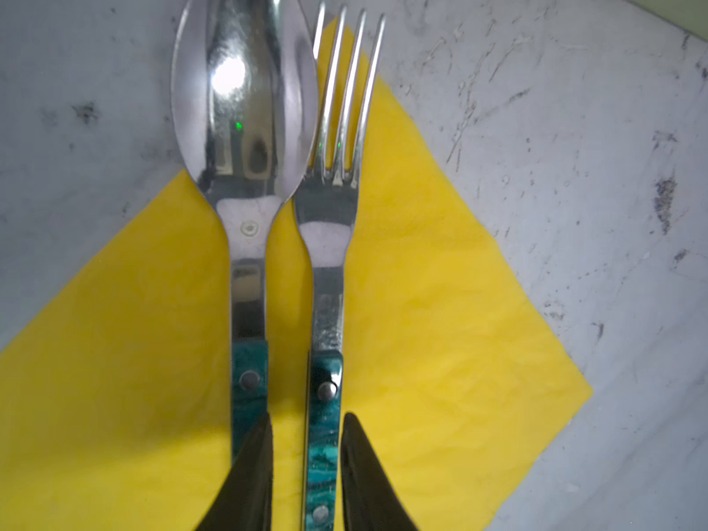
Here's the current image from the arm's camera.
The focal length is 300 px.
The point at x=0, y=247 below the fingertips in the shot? no
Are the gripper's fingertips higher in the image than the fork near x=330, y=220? no
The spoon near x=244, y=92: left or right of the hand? left
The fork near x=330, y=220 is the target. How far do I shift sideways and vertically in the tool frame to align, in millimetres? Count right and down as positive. (8, -52)
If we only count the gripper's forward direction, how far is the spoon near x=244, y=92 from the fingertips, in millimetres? 28
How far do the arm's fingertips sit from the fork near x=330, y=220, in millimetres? 66
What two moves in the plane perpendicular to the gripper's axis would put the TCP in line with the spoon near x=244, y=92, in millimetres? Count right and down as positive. (-16, -90)
